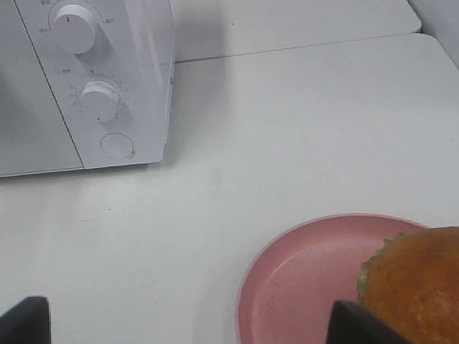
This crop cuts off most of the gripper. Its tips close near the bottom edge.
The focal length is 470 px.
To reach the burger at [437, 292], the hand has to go right.
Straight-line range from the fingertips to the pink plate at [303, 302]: 11.3 in.
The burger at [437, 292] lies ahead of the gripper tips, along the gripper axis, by 4.6 in.
